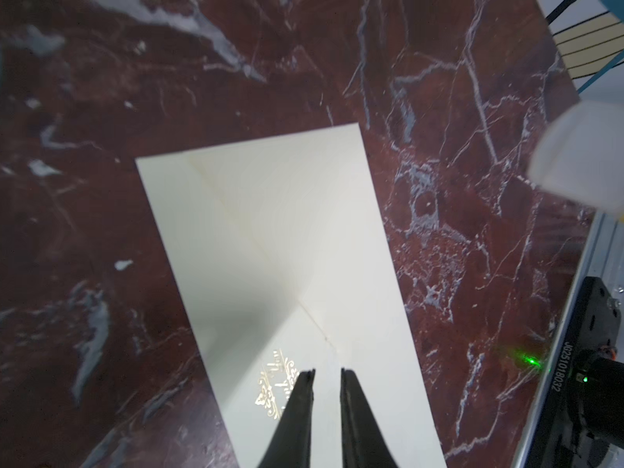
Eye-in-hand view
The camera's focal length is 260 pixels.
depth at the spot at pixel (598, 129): 61 millimetres
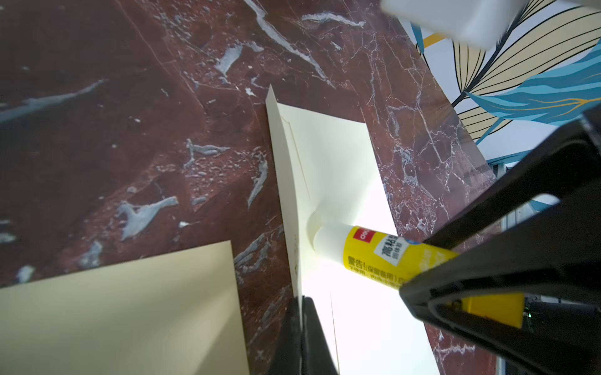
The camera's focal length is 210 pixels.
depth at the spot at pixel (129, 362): 82 millimetres
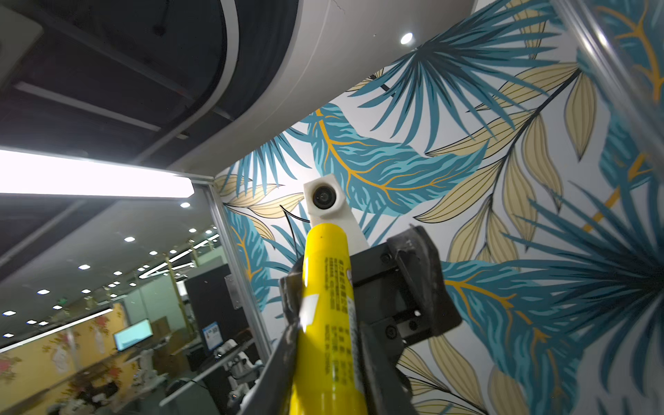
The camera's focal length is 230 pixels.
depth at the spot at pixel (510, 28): 540 millimetres
